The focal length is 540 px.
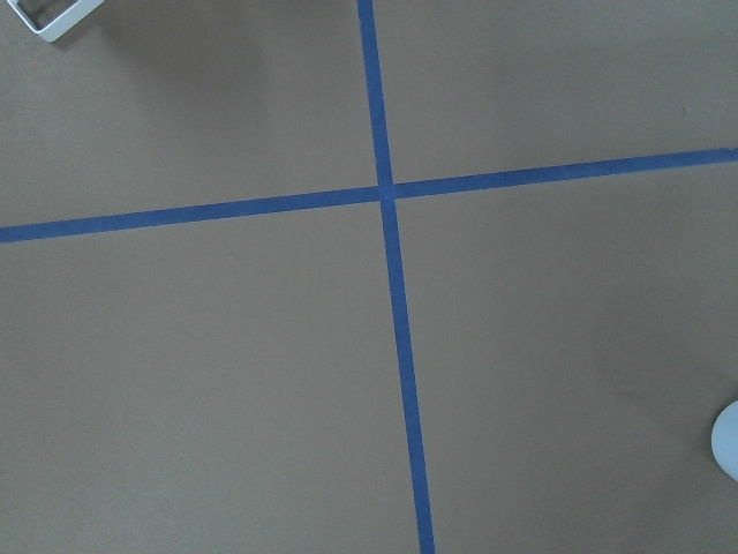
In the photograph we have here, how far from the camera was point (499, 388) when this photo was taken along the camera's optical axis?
36.1 cm

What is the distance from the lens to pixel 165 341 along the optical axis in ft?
1.158

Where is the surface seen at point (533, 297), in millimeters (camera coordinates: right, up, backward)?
(110, -11, -359)

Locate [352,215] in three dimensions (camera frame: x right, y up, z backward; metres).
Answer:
(-0.011, 0.043, -0.354)

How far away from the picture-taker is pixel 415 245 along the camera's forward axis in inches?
14.00

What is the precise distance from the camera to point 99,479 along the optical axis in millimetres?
355

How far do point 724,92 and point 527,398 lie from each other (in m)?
0.245

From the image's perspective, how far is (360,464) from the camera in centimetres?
36.0

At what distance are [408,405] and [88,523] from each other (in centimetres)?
22.7

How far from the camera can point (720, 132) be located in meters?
0.360

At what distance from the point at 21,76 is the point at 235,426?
26.6 cm

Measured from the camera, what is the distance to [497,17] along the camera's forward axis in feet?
1.157

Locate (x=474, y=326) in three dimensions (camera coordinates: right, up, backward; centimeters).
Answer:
(7.0, -3.1, -35.9)

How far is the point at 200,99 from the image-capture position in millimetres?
348

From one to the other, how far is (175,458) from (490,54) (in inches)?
13.33

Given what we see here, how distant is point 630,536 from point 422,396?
6.85 inches

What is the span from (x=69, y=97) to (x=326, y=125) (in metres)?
0.167

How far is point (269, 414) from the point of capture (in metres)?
0.357
